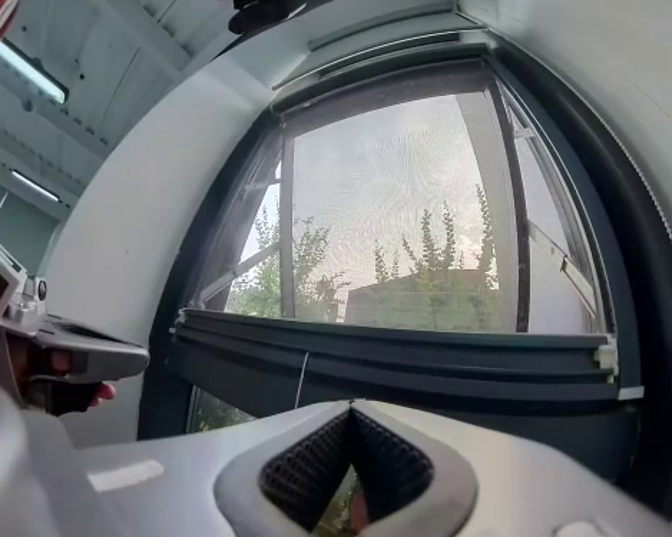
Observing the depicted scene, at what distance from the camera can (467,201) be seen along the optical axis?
1.598 ft

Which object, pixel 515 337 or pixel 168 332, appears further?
pixel 168 332

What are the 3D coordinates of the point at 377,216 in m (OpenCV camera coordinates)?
(0.113, -0.143, 0.596)

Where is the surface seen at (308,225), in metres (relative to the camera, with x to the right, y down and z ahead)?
(-0.087, -0.138, 0.700)

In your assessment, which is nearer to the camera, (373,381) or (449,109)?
(373,381)

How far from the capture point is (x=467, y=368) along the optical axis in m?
0.160

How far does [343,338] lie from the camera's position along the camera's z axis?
0.222 m

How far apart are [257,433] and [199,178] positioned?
1.989 ft

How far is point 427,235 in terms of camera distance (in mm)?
529

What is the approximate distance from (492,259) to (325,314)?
47.4cm

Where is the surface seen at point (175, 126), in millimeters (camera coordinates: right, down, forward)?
(-383, -348, 424)

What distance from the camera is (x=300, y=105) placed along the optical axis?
25.60 inches

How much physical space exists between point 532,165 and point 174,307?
0.814m

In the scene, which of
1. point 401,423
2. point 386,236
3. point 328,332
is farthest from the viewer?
point 386,236

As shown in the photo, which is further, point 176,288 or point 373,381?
point 176,288

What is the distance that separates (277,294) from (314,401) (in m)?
0.532

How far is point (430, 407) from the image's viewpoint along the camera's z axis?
16.1 cm

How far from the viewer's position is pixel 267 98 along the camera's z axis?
693 millimetres

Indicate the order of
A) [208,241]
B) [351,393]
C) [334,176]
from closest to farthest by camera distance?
1. [351,393]
2. [208,241]
3. [334,176]

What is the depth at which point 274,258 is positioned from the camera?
69.9cm

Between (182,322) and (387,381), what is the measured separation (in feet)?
1.362

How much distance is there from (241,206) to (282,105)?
16.05 inches

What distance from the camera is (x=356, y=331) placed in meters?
0.220
